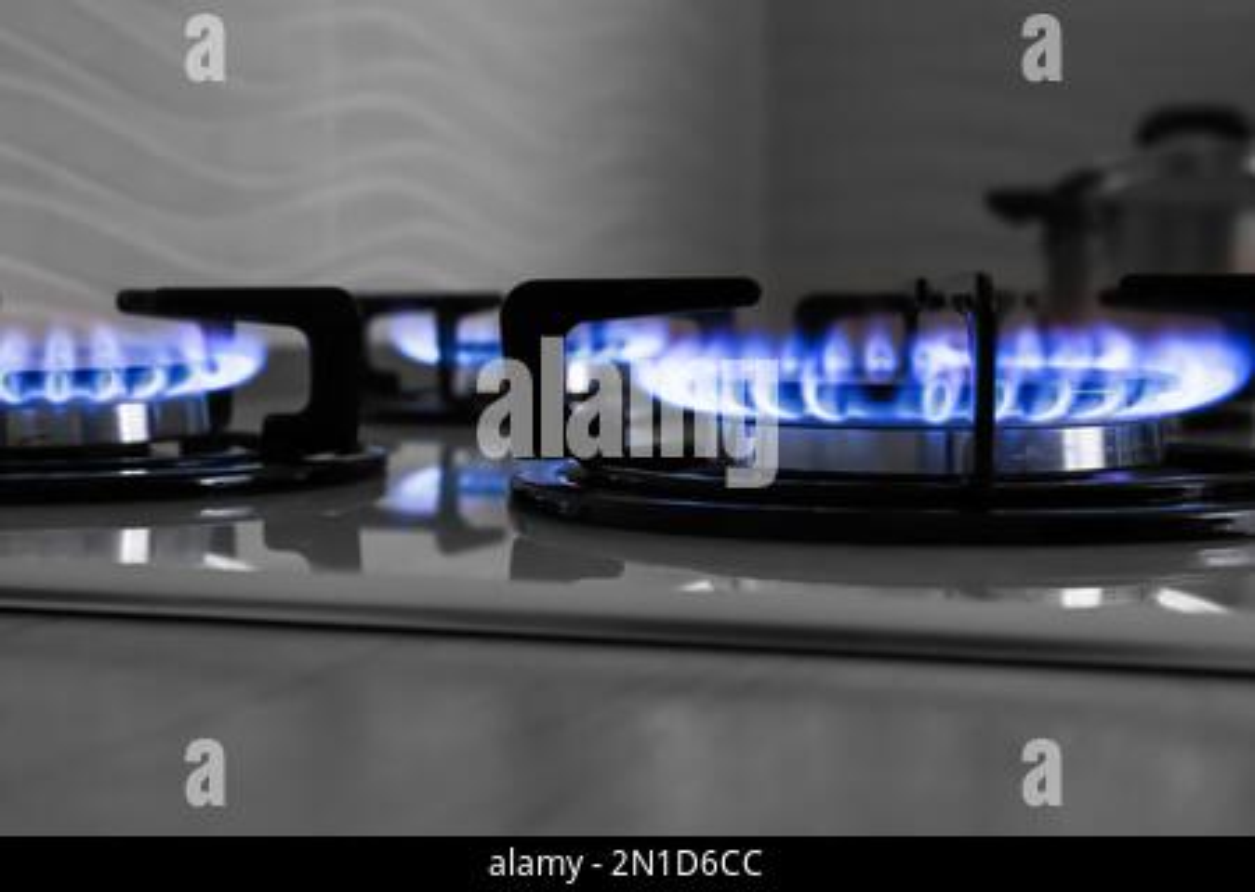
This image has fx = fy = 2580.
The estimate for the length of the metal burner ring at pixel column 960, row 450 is 7.0 cm.
